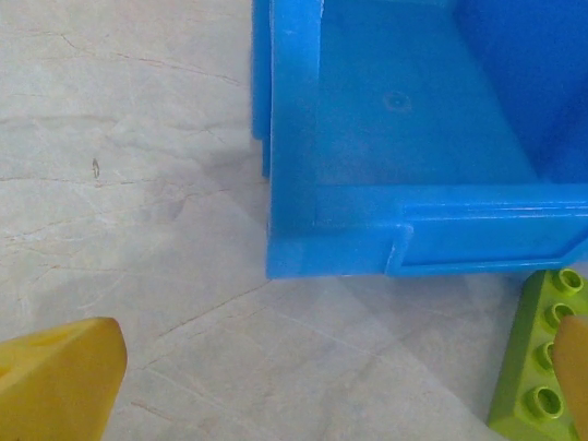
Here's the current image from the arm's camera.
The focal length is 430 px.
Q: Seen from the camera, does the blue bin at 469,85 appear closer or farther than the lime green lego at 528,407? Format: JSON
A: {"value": "farther"}
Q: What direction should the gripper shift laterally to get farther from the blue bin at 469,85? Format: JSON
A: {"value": "left"}
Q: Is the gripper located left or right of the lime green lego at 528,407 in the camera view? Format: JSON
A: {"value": "left"}
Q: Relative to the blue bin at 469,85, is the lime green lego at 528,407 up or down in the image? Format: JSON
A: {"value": "down"}
